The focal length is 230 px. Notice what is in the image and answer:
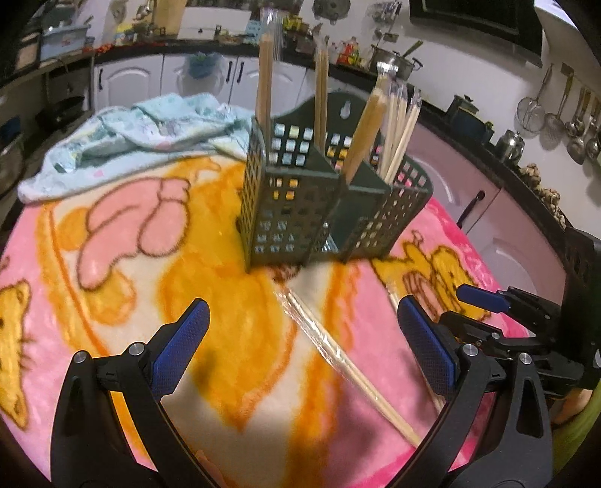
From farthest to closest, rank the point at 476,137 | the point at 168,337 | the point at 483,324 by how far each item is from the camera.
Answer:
the point at 476,137, the point at 483,324, the point at 168,337

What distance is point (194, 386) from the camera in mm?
127

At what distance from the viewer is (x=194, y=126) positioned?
0.310m

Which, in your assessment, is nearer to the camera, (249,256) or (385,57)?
(249,256)

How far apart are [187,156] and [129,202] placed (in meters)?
0.125

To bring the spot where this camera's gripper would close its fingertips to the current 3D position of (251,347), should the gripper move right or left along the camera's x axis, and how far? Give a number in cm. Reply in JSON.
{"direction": "left", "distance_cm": 3.8}

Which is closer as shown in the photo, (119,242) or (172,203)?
(119,242)

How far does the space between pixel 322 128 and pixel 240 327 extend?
187mm

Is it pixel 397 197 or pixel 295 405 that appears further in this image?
pixel 397 197

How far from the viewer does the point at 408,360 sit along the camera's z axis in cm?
18.6

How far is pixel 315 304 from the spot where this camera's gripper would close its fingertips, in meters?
0.082

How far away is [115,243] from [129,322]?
0.091 metres

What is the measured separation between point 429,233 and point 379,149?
20.4 centimetres

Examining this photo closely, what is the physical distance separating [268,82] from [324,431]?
25.9 cm

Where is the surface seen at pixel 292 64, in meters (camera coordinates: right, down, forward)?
(-0.047, -0.999, 1.047)

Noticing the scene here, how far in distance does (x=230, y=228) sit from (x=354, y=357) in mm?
180

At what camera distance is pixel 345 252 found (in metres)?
0.246

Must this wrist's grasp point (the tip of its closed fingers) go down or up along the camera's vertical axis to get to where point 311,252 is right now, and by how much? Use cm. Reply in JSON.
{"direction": "up", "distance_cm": 2.2}

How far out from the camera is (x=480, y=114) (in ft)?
2.429

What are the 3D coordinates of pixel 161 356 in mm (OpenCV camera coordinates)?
(-50, 42, 64)

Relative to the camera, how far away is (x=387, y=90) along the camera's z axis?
185mm

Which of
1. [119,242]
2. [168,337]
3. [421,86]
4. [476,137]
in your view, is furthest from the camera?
[421,86]

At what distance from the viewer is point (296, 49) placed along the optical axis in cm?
128.0

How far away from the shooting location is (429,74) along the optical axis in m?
0.938

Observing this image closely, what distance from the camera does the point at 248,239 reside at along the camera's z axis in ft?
0.642

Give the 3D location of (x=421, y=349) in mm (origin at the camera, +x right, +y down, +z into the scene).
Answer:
(53, 48, 82)

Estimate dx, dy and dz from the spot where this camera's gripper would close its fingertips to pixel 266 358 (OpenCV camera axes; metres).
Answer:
(-0.026, 0.057, 0.030)
